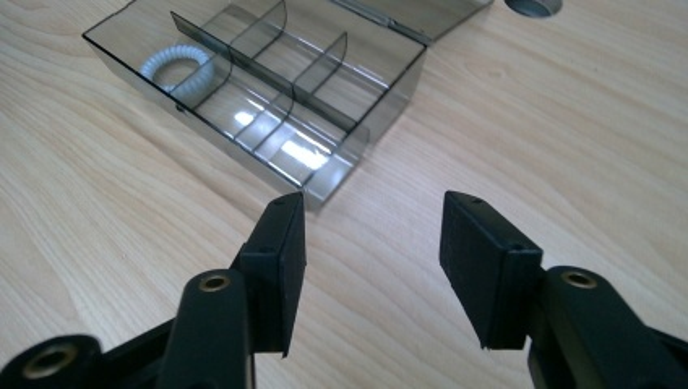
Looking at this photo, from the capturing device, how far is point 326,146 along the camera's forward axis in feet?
0.77

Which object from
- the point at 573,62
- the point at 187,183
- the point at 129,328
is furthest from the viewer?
the point at 573,62

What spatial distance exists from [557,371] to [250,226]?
0.587ft

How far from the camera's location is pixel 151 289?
19.8 cm

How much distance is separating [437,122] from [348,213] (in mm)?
93

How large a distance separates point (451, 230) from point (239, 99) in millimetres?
205

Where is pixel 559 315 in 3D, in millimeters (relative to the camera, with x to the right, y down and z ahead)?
(38, 21, 62)

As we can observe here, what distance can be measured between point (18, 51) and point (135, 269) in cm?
22.1

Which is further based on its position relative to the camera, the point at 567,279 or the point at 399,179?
the point at 399,179

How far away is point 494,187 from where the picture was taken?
0.738ft

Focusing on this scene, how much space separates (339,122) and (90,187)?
0.551 ft

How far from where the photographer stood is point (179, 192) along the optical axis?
8.82 inches

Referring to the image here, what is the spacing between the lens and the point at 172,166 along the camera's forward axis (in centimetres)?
23.2

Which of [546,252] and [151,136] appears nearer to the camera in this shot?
[546,252]

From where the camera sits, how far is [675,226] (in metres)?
0.21

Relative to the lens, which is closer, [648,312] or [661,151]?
[648,312]

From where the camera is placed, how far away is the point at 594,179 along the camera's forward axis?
22.7 cm

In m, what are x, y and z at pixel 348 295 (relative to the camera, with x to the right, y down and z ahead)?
(0.003, 0.057, 0.197)

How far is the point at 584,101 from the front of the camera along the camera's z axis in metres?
0.25

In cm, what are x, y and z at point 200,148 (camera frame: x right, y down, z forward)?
(-9.7, -3.1, 23.8)

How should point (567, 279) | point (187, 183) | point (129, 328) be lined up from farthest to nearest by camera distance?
point (187, 183)
point (129, 328)
point (567, 279)

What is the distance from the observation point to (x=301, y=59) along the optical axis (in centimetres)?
27.1

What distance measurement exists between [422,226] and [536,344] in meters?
0.14
